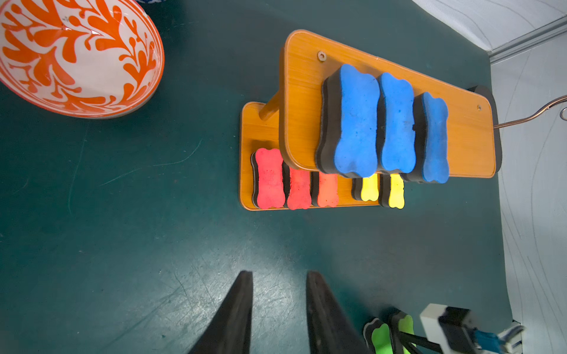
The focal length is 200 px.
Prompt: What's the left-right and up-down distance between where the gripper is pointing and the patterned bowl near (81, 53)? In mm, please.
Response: 190 mm to the left, 97 mm up

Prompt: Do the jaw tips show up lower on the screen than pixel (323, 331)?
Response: no

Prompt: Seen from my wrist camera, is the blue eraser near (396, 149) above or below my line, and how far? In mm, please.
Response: 36 mm up

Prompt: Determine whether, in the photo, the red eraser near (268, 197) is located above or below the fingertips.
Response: above

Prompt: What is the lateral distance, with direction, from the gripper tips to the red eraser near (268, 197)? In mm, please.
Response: 14 mm to the left

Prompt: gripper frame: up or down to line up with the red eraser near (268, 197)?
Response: down

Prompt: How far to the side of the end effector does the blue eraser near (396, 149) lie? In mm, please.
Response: 85 mm to the right

